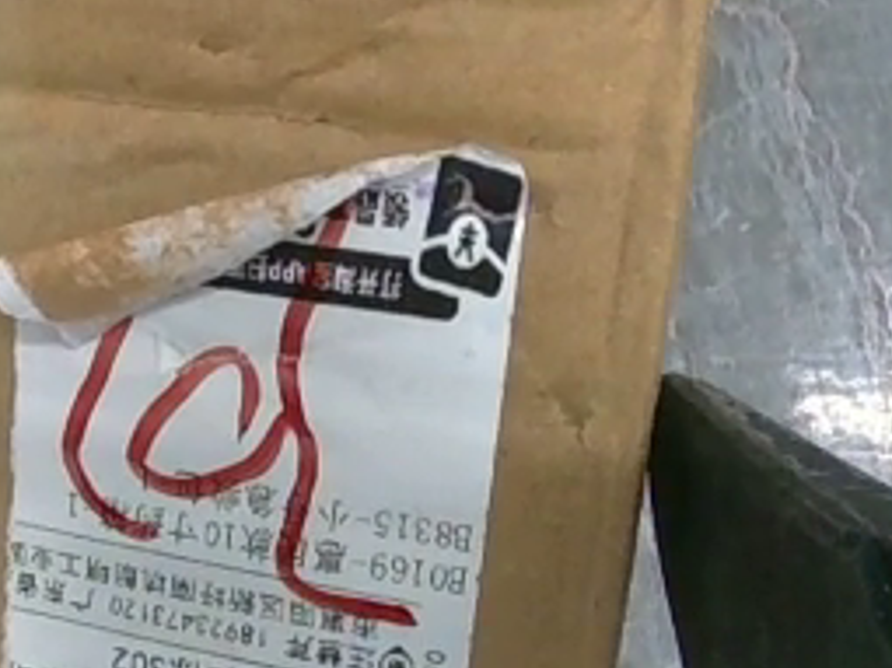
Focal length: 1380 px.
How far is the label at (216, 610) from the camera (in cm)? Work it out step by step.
True size ≈ 4.8 cm
Edge pixels: (10, 598), (471, 625)
Size in pixels = √((471 − 10)² + (625 − 598)²) = 462 px
Distance from the camera = focal length × true size ÷ size in pixels = 1380 × 4.8 ÷ 462 = 14.3 cm
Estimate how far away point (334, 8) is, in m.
0.12
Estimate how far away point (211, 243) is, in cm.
13.0
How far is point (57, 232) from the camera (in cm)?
13.4
